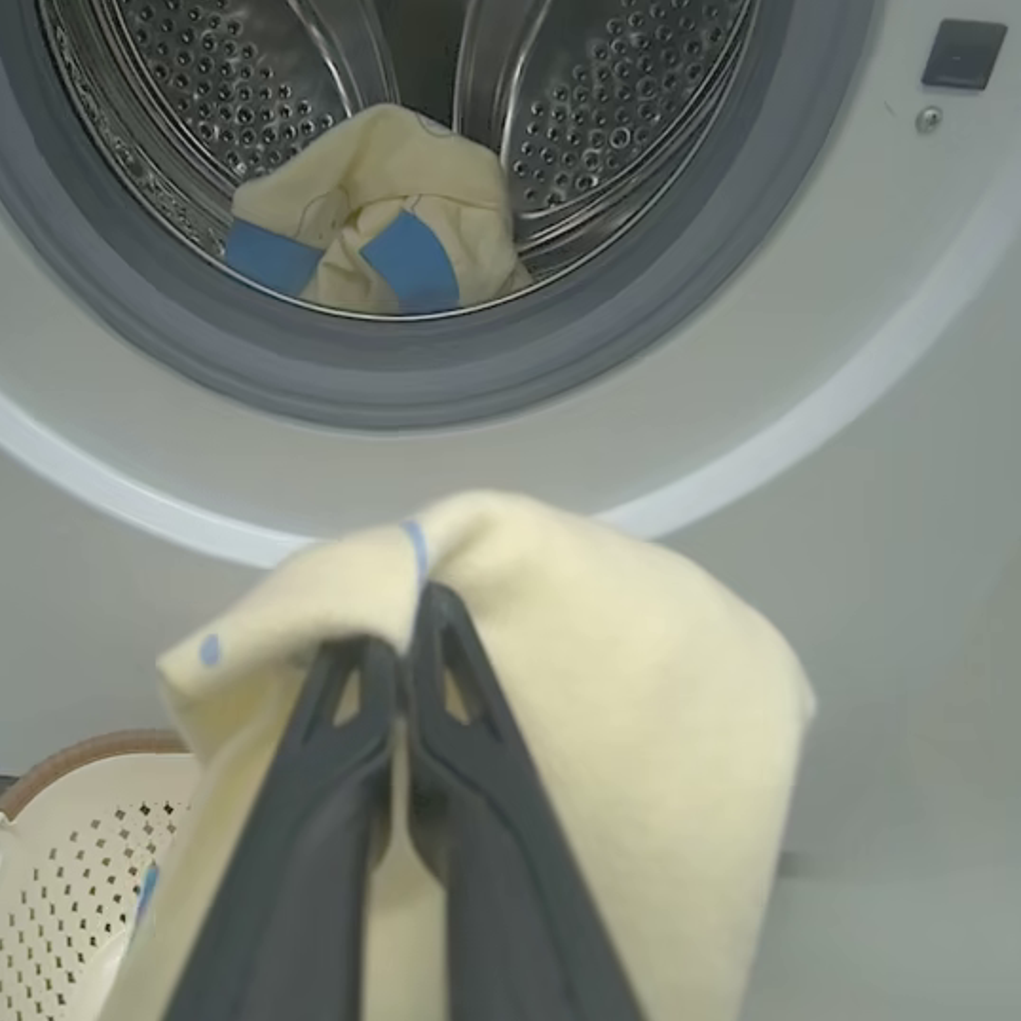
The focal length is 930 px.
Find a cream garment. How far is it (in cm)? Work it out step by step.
Pixel: (369, 234)
Endpoints: (224, 255), (504, 185)
Span in the image = sqrt((504 - 224)^2 + (255 - 185)^2) = 289 px
True span: about 14.7 cm
Depth = focal length * true span / span in the image = 930 * 14.7 / 289 = 47.3 cm
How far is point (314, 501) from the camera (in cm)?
45.4
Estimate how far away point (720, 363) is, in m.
0.391
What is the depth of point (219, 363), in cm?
41.2
